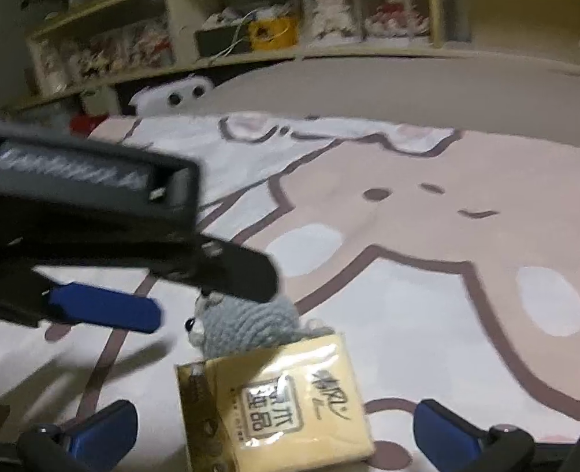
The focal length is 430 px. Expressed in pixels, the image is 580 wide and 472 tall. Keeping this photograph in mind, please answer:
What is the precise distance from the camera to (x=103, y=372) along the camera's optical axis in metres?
0.22

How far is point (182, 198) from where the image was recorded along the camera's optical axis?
9.3 centimetres

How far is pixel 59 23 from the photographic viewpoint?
48.46 inches

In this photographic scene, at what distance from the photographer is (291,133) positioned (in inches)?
19.67

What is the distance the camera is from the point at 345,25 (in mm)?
1028

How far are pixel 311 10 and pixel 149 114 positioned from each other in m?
0.50

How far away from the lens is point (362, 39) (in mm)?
1018

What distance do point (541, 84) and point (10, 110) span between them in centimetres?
189.1

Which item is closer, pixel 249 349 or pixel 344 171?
pixel 249 349

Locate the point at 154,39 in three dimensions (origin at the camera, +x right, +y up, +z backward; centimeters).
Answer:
(-42.2, 64.4, -123.0)

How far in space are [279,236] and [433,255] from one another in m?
0.11

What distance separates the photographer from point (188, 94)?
107.2cm

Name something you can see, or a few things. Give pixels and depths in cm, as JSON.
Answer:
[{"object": "gold packet", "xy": [275, 410], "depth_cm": 15.7}]

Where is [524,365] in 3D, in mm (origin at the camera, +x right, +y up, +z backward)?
(122, -62, -190)

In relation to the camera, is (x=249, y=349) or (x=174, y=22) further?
(x=174, y=22)

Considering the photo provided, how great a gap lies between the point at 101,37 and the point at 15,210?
160.7 centimetres

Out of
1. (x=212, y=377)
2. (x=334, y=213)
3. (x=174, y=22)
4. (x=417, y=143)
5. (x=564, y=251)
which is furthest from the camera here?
(x=174, y=22)

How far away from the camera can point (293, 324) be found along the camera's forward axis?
0.643 ft
